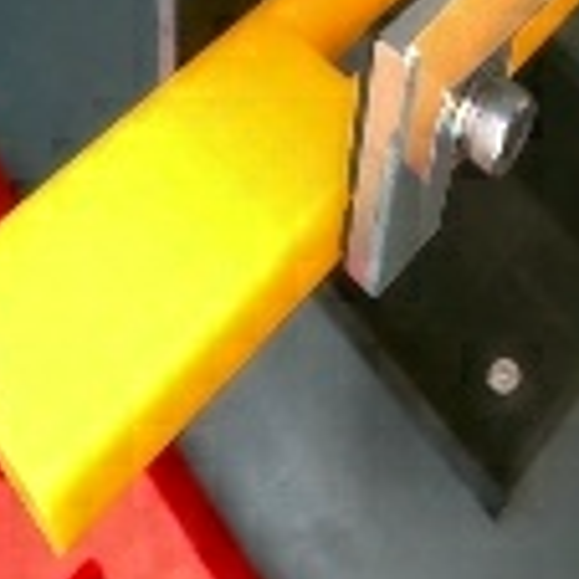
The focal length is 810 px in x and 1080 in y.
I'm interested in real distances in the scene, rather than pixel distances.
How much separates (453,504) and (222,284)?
7.76 inches

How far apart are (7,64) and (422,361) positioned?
219 mm

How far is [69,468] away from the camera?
117mm

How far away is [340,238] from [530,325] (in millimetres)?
176

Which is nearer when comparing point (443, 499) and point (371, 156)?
point (371, 156)

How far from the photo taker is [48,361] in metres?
0.12

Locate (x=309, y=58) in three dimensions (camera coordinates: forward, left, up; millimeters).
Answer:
(157, -4, 33)

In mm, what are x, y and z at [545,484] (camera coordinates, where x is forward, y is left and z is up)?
(299, -94, -54)

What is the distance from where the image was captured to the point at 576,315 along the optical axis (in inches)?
11.73

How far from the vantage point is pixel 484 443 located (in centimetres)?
29.9

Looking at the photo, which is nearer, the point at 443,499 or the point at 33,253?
the point at 33,253

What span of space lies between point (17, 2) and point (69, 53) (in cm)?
3.6

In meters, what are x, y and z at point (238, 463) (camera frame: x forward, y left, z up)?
(0.325, 0.021, -0.053)

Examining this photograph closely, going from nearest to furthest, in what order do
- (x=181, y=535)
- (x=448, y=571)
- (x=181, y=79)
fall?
(x=181, y=79) < (x=181, y=535) < (x=448, y=571)

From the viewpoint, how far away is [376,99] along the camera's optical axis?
12.2 cm

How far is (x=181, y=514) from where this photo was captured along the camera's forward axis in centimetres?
28.4

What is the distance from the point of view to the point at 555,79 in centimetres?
28.4

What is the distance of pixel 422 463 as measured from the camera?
0.31m

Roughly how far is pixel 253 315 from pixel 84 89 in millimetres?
253

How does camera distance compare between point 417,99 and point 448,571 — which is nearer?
point 417,99

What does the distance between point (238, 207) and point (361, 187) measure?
22 millimetres

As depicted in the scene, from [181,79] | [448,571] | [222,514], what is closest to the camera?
[181,79]

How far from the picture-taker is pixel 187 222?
0.14 metres
